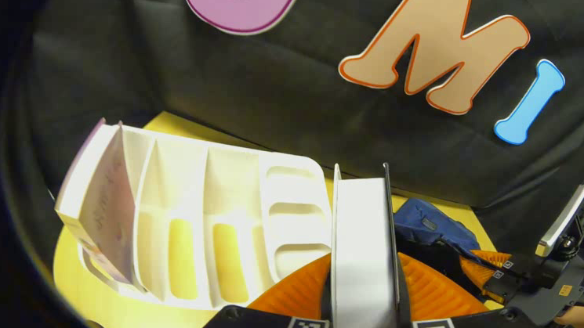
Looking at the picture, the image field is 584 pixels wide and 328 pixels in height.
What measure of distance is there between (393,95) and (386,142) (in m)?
0.14

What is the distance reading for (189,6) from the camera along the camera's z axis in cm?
36.1

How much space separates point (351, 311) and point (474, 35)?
0.50 meters

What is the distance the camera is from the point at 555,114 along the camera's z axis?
0.41 meters

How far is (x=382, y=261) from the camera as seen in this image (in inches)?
4.33

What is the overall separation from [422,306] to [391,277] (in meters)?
0.03

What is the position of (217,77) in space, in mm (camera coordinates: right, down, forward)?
(-164, -191, 478)

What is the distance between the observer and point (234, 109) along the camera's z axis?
0.54 meters

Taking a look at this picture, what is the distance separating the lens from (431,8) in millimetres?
280

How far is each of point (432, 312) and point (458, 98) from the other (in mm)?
529

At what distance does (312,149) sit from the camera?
0.59m

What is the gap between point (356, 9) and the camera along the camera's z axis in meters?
0.32

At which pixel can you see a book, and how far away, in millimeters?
(364, 250), 118 millimeters

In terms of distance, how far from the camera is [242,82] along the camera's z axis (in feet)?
1.56

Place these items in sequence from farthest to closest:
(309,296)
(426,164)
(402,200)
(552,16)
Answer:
(402,200) → (426,164) → (552,16) → (309,296)

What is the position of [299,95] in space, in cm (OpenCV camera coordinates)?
(0.9, -15.0, 47.6)

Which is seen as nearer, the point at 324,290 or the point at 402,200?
the point at 324,290

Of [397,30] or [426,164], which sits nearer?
[397,30]
